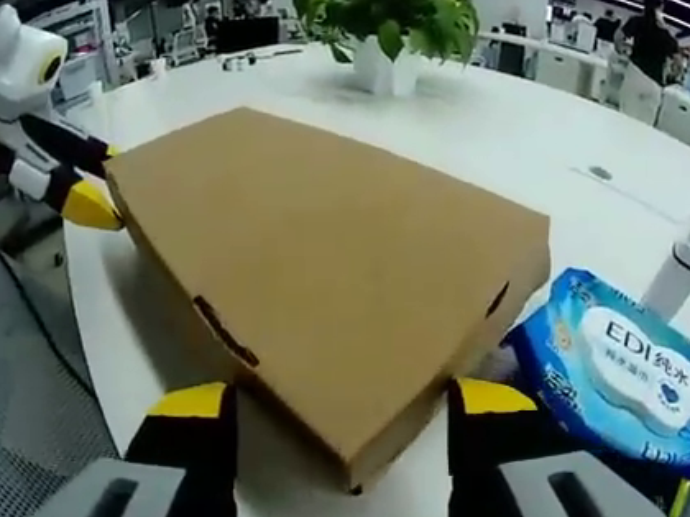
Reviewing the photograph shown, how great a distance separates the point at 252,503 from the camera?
0.457ft

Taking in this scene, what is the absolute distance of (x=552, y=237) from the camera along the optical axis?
11.38 inches

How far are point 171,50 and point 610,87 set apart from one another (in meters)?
5.731

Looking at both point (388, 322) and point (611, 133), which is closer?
point (388, 322)

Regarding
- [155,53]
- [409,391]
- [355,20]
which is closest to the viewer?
[409,391]

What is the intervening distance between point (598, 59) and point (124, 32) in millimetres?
6861

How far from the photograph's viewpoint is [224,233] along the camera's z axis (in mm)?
139

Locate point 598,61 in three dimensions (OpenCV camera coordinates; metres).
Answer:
(2.207, -1.639, 2.011)

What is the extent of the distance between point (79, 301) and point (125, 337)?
0.259ft

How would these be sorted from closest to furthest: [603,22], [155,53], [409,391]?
[409,391] < [603,22] < [155,53]

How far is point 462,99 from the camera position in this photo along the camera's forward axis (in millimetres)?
628

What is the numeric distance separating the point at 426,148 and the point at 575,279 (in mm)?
296

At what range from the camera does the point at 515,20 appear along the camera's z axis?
12.647 ft

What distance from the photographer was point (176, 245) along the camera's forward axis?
13.6 centimetres

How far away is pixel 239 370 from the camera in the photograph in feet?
0.349

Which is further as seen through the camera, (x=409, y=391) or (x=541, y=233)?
(x=541, y=233)

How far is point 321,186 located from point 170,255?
77mm

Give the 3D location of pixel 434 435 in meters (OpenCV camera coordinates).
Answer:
(0.048, 0.097, 0.166)

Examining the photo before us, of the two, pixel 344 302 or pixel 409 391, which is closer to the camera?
pixel 409 391

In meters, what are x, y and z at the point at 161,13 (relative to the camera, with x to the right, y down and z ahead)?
(-3.274, -4.285, 4.361)

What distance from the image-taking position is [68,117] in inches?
34.51

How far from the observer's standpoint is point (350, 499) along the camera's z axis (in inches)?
5.60

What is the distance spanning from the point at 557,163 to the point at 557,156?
0.081 ft
